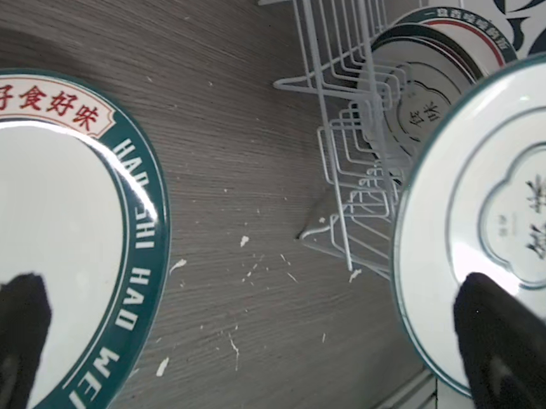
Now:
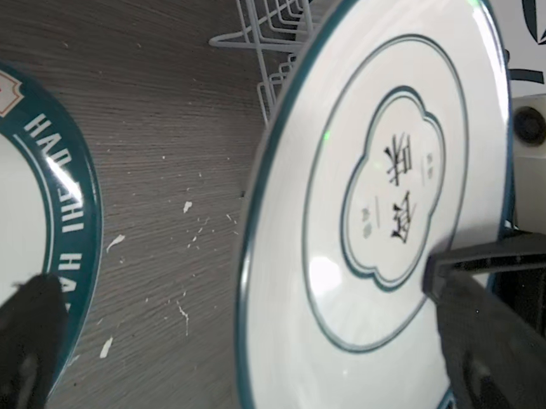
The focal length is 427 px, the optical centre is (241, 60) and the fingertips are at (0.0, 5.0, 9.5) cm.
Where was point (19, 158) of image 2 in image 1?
[106, 177]
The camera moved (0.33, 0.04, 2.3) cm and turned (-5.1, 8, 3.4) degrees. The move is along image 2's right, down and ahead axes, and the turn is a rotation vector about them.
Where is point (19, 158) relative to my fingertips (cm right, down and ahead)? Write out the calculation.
Same point in image 1: (106, 177)
Lens distortion: small
With the camera's turn undone = (106, 177) rotated by (5.1, -8, -3.4) degrees = (47, 152)
Disparity in x = 47 − 19 = 28 px
Pixels from centre = 47 − 241 = -194 px
Depth = (focal length × move right − pixels from centre × move ahead) ÷ disparity = (427 × 0.33 − (-194) × 2.3) ÷ 28 = (140.91 − (-446.2)) ÷ 28 = 587.11 ÷ 28 = 21.0 cm
Right of the camera ≈ -11.0 cm
Down from the camera ≈ 4.6 cm
From the fingertips = (right, down, depth) − fingertips = (-11.0, 4.6, 21.0) − (0.0, 5.0, 9.5) = (-11.0, -0.4, 11.5) cm
Between the fingers? no
